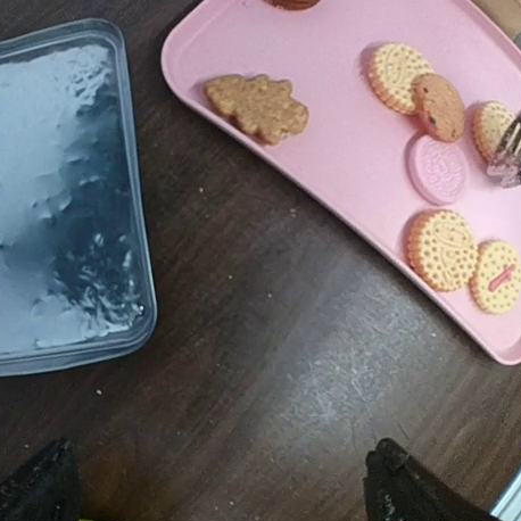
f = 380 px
Forward gap along the approach axis between gripper tips and the tan cookie seen at (261, 106)?
(a) 8.1 inches
(b) 5.5 inches
(c) 2.5 inches
(d) 3.7 inches
b
Figure out the three-component gripper-frame offset to the lid seen at (6, 265).
(a) left by 4.5 inches; up by 0.5 inches; forward by 4.0 inches
(b) right by 4.5 inches; up by 0.5 inches; forward by 4.0 inches
a
How far the fingers are from the pink tray seen at (349, 155)?
(a) 28.3 inches
(b) 6.7 inches
(c) 13.8 inches
(d) 58.0 inches
b
Do you need to move left to be aligned with the tan cookie seen at (261, 106)?
(a) Yes
(b) No
b
